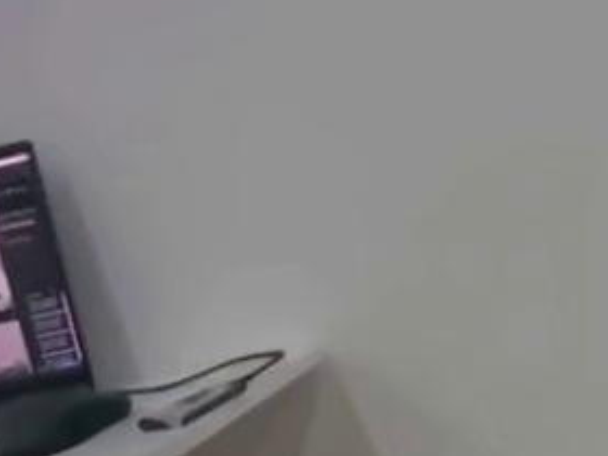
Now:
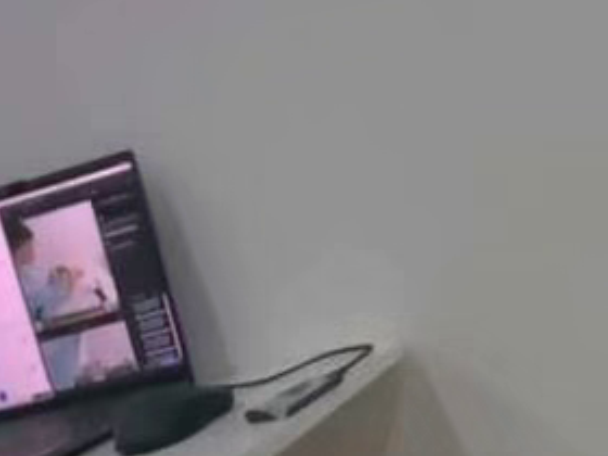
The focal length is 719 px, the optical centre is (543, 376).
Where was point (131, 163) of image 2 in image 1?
[28, 155]
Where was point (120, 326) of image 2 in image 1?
[12, 326]
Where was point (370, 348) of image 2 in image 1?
[280, 355]
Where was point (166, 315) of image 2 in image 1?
[64, 316]
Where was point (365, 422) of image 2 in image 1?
[277, 430]
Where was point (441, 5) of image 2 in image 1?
[362, 9]
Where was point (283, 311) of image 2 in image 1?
[192, 314]
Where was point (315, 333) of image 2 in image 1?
[226, 337]
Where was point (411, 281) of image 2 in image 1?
[326, 287]
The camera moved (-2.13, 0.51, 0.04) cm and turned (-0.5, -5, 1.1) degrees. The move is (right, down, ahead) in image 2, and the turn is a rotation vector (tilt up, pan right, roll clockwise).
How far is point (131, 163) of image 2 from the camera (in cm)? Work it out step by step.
Match in image 1: (28, 155)
Lens distortion: too large to triangulate
Depth by eye ≈ 75.8 cm
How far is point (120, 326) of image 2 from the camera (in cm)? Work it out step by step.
Match in image 1: (12, 326)
Lens distortion: too large to triangulate
Depth by eye ≈ 77.3 cm
